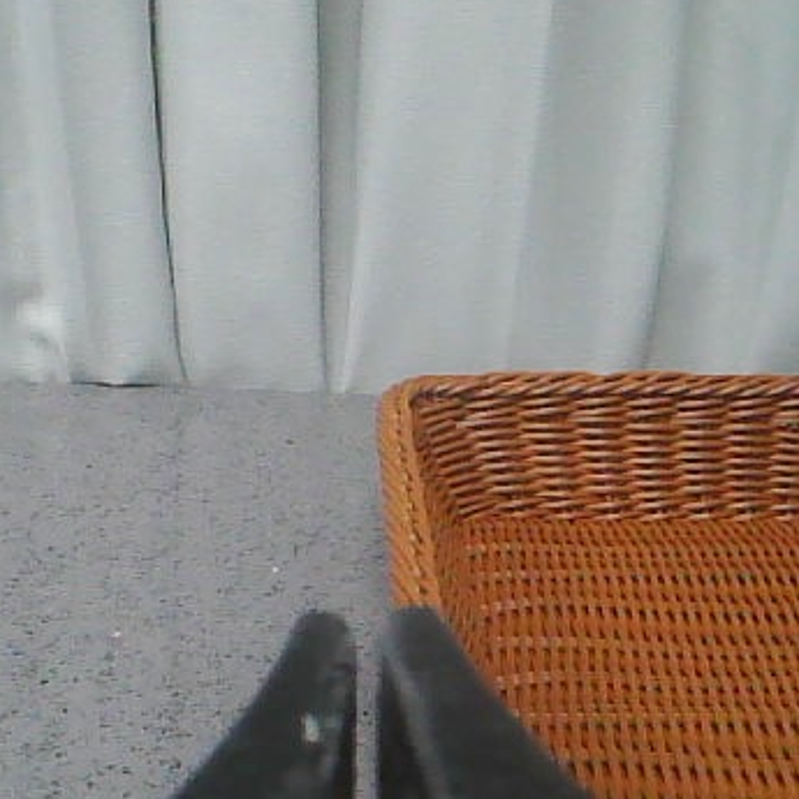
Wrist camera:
I need to line up with the brown basket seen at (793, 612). How far sideways? Tell me briefly.
Roughly 0.163 metres right.
Estimate how much forward motion is left before the fingertips come level with the brown basket. Tell me briefly.
The brown basket is 0.276 metres ahead.
